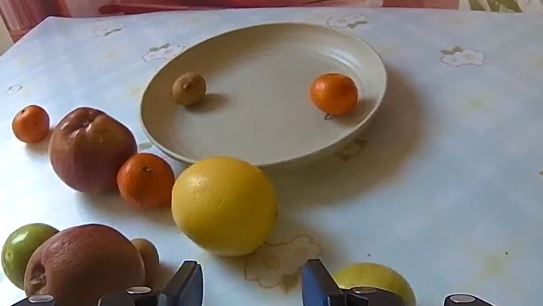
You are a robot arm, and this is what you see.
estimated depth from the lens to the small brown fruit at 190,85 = 14.3 in
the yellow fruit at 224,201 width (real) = 2.4 in
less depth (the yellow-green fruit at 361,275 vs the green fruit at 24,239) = The yellow-green fruit
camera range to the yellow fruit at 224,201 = 9.2 in
